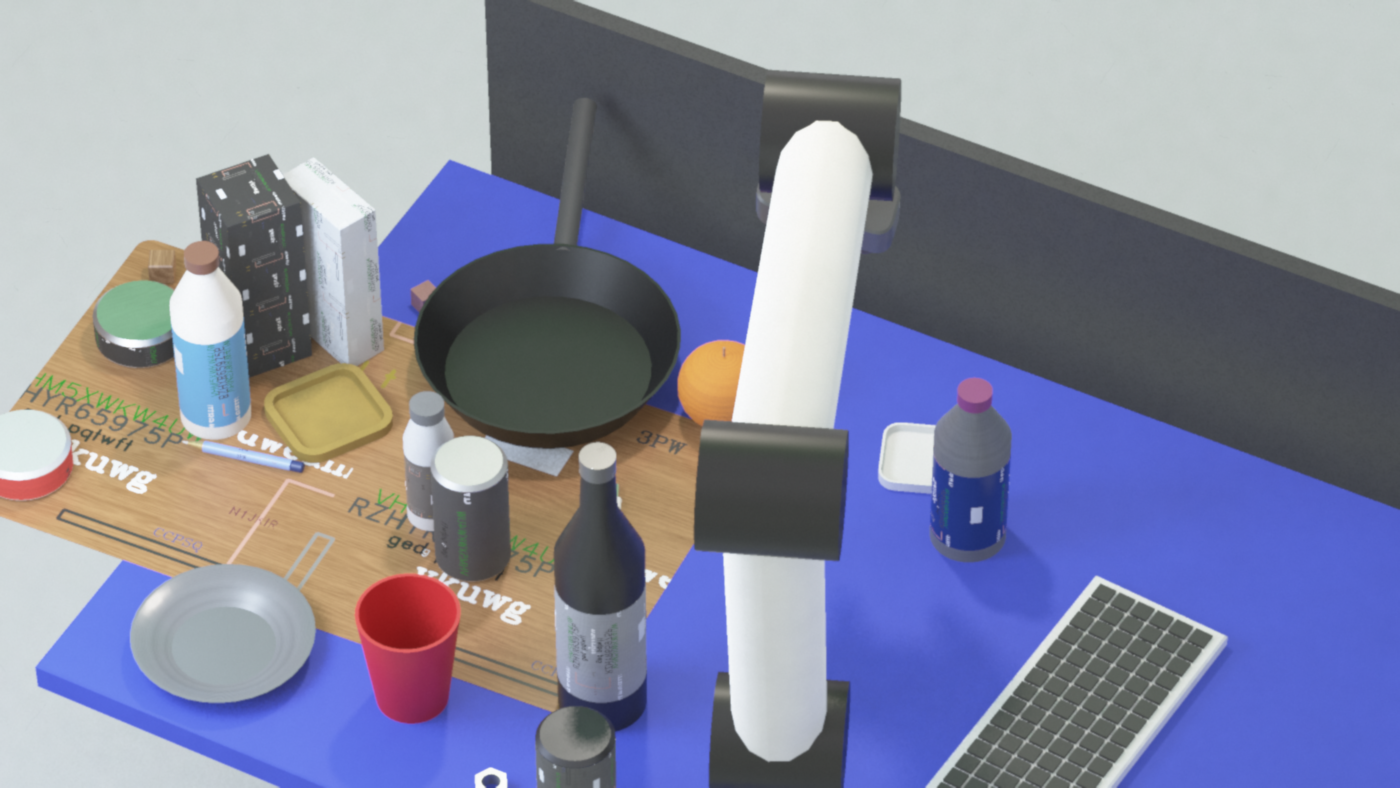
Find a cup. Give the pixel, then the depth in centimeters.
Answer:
(409, 644), 460.8 centimeters

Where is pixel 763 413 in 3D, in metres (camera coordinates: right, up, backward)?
(0.047, -0.014, -4.007)

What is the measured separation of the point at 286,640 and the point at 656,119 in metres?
0.691

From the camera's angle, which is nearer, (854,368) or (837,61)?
(854,368)

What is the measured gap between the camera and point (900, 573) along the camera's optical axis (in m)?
4.707

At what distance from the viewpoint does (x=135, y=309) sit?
4.883m

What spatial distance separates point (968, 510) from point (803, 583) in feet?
2.064

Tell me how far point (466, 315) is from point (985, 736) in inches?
26.73

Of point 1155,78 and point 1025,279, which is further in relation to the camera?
point 1155,78

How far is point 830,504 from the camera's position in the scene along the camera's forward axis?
3.943 m

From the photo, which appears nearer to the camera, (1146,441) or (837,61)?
(1146,441)

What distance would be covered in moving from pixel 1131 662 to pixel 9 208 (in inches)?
77.89

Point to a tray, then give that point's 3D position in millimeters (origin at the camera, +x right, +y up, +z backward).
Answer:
(328, 413), at (-332, -17, -4837)

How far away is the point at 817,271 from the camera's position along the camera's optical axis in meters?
4.138

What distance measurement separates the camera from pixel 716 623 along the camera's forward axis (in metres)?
4.666

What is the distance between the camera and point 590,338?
4901 mm

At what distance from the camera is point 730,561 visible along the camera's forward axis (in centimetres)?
405.4

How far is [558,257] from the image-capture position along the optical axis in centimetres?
492.9

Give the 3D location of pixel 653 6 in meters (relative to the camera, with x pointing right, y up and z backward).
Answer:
(-0.055, 0.458, -6.398)
